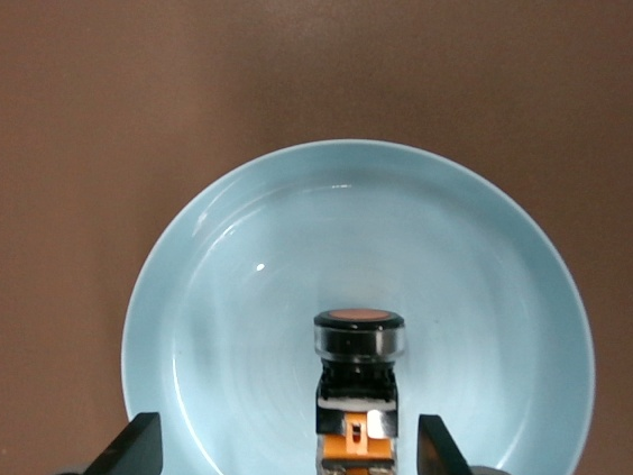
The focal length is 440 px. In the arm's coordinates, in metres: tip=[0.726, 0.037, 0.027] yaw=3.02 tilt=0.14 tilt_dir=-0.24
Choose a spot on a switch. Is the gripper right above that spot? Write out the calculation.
Switch: at (358, 405)
Where the gripper would land: (302, 412)
Gap right in the picture ≈ 0.026 m
Gap up in the picture ≈ 0.015 m
Picture right, in the arm's axes = (cos(yaw), sin(yaw)) = (cos(3.02), sin(3.02)) = (-0.993, 0.121)
Picture up, in the arm's axes = (-sin(yaw), cos(yaw)) = (-0.121, -0.993)
Move = gap right × picture right + gap up × picture up = 0.026 × (-0.993, 0.121) + 0.015 × (-0.121, -0.993) = (-0.028, -0.012) m
Target = tip + move = (0.726, 0.037) + (-0.028, -0.012) = (0.698, 0.025) m
Length of the move = √((-0.028)² + (-0.012)²) = 0.030 m
Lined up (within 0.02 m)? 0.030 ≥ 0.02, so no
